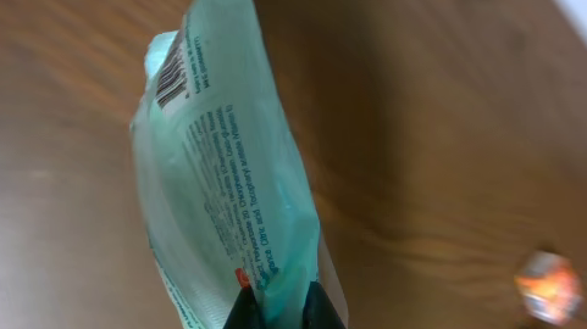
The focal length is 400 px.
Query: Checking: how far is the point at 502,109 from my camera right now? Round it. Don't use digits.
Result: forty-six centimetres
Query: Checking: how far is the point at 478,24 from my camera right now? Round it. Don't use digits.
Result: forty-two centimetres
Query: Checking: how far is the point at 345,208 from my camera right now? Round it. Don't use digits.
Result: thirty-six centimetres
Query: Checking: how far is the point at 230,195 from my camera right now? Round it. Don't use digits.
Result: nine centimetres
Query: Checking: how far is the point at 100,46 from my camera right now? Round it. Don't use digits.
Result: twenty-five centimetres
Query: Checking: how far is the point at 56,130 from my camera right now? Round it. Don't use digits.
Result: twenty-four centimetres
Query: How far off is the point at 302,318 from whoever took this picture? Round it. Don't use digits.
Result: eight centimetres
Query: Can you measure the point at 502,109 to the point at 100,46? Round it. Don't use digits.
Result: forty-two centimetres
